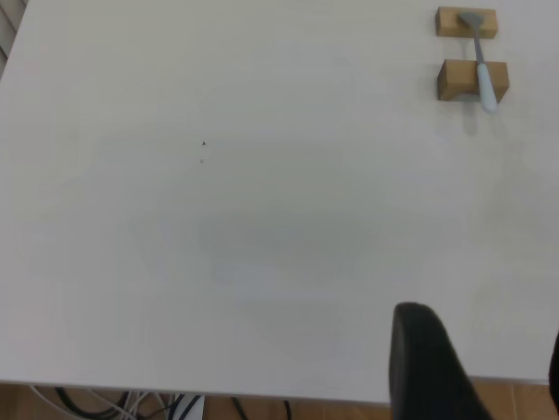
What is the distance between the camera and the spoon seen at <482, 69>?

54.7cm.

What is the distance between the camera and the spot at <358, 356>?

46.2cm.

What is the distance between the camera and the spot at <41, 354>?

46.5cm.

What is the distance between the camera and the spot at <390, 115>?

56.7cm.

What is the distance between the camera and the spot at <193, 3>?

63.4cm.

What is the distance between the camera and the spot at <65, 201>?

52.6cm.

